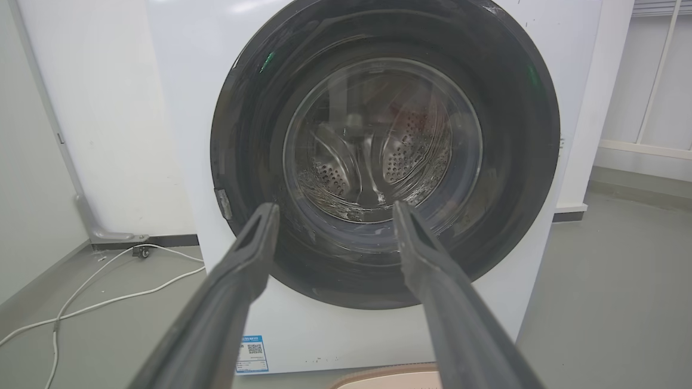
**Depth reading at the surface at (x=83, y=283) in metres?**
0.964 m

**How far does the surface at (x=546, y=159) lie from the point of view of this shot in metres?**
0.416 m

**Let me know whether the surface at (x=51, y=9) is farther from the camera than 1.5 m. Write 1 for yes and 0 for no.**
0

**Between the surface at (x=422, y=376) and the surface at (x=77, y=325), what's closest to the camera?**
The surface at (x=422, y=376)

